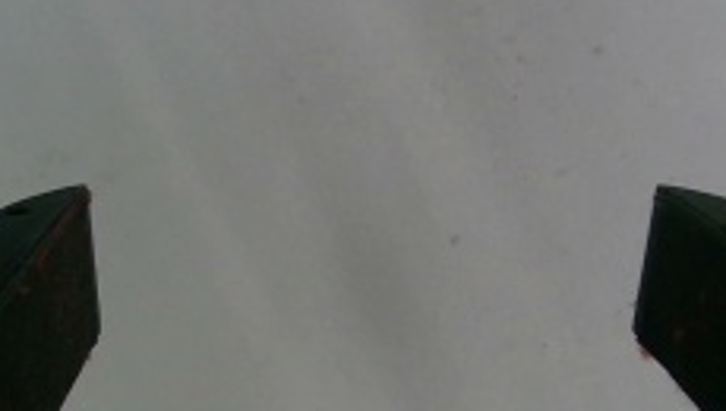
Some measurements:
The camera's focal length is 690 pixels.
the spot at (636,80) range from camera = 192 millimetres
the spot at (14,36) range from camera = 181 millimetres
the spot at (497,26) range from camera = 187 millimetres
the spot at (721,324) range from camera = 86 millimetres
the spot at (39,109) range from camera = 186 millimetres
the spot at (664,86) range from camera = 193 millimetres
